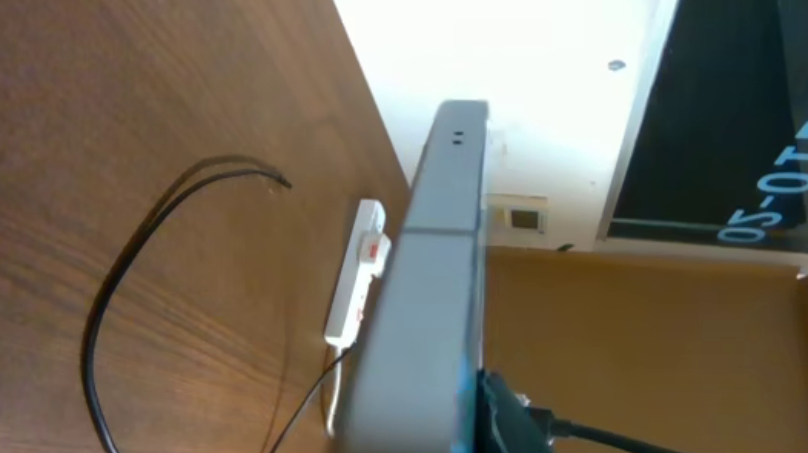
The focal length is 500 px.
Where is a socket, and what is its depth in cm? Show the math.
Position in the image: (355, 274)
Edge pixels: (340, 352), (380, 202)
Size in pixels = sqrt((380 - 340)**2 + (352 - 202)**2) = 155 px
Physical size ~ 21.3 cm
Distance = focal length * physical size / size in pixels = 500 * 21.3 / 155 = 68.7 cm
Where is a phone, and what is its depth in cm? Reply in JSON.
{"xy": [421, 286], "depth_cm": 8.5}
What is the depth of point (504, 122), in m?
0.735
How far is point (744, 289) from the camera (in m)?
0.984
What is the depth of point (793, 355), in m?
0.912
